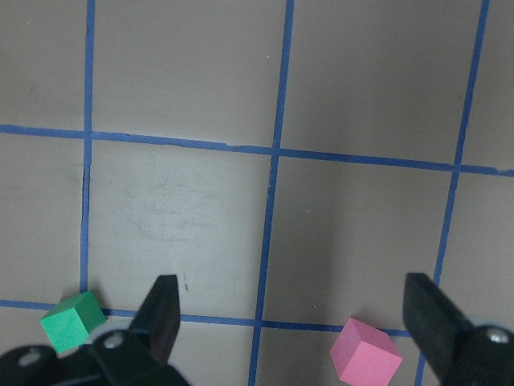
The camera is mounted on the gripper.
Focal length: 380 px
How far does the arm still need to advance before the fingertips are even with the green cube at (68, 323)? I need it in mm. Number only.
259
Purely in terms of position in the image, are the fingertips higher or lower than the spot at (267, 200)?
lower
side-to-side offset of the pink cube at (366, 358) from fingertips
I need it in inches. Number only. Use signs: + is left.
-4.4
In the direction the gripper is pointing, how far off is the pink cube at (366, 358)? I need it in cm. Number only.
27.1
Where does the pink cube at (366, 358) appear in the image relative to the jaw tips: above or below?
below
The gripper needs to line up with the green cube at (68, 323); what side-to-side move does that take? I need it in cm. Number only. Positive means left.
+25.4
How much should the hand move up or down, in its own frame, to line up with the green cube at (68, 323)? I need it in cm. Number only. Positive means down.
+18.0
